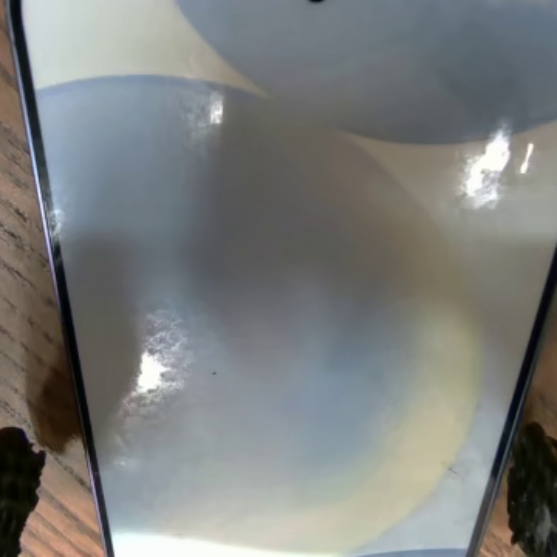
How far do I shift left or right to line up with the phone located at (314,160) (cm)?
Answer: Right by 0.6 cm
